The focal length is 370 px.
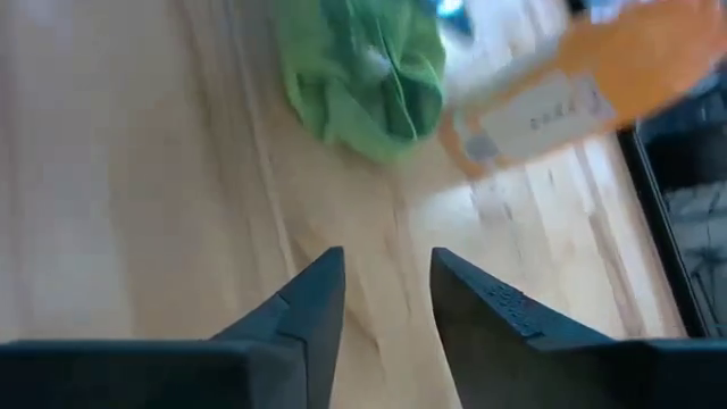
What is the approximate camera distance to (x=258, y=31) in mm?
272

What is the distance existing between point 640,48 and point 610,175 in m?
0.339

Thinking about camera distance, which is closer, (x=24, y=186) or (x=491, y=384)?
(x=491, y=384)

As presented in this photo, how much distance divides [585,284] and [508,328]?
0.418 metres

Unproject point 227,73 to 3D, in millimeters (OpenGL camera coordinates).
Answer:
(-93, 90, -253)

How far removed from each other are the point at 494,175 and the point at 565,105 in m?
0.127

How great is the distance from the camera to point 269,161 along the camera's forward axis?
0.254 metres

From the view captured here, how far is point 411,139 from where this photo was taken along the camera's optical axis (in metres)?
0.274

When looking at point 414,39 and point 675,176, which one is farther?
point 675,176

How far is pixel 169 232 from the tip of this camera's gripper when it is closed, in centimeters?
15.9

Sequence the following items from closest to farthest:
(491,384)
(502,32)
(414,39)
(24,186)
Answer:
(491,384) < (24,186) < (414,39) < (502,32)

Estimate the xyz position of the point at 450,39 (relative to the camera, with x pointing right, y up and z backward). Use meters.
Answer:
(0.092, 0.175, -0.389)

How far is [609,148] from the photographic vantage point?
20.36 inches

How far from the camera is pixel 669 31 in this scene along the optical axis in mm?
207

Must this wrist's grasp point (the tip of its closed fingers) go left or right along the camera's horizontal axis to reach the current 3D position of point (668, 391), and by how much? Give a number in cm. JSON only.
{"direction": "right", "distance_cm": 2.0}

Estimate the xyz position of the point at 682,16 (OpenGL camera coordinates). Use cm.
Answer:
(17.8, 10.5, -20.5)

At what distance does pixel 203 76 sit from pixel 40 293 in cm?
15.3

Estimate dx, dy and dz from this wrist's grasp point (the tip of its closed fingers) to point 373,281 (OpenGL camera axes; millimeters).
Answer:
(-3, -37, -163)

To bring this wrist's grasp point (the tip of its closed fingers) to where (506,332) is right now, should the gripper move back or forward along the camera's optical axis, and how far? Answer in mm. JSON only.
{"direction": "back", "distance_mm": 46}

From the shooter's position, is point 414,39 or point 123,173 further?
point 414,39

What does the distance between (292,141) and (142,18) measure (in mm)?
120

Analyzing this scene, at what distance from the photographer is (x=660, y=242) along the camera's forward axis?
0.529 metres

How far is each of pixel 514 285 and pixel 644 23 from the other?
22.7 cm

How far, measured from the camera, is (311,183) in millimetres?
266

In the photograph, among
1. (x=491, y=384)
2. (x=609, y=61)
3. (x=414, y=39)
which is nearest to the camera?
(x=491, y=384)

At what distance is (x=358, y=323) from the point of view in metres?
0.257

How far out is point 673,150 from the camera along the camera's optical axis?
2.363m
